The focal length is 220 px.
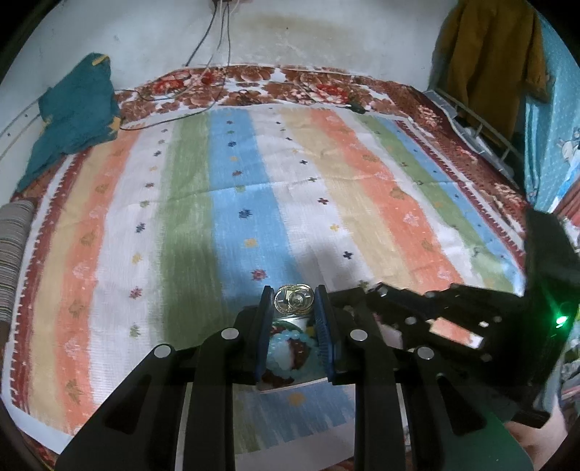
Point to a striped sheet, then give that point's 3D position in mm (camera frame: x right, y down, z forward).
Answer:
(254, 188), at (-73, -92, 399)

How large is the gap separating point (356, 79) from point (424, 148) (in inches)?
20.01

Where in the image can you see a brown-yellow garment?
(485, 61)

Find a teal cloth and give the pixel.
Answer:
[73, 123]

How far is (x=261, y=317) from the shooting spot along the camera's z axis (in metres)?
0.09

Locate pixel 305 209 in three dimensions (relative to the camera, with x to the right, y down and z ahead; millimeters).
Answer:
(20, -52, 382)

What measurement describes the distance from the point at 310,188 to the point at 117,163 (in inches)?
18.53

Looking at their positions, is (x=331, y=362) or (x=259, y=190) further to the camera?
(x=259, y=190)

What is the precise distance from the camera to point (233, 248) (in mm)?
322

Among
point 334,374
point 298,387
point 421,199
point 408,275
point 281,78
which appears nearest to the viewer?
point 334,374

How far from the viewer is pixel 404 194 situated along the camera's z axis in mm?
463

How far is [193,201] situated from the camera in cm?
36.1

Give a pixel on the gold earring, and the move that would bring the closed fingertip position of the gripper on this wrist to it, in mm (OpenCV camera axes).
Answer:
[294, 300], offset (1, -2, -14)

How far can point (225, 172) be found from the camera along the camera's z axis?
1.368 feet

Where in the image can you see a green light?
(560, 320)

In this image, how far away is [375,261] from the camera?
1.119ft

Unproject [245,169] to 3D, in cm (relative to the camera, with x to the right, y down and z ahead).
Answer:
(-9.7, -14.0, 42.8)

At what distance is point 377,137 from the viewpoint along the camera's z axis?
62.0 cm

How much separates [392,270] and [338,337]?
297 mm

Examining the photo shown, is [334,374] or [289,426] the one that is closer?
[334,374]

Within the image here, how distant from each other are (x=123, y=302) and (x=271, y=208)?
282mm

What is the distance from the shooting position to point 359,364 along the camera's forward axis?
0.06 metres

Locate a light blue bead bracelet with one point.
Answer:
[286,350]
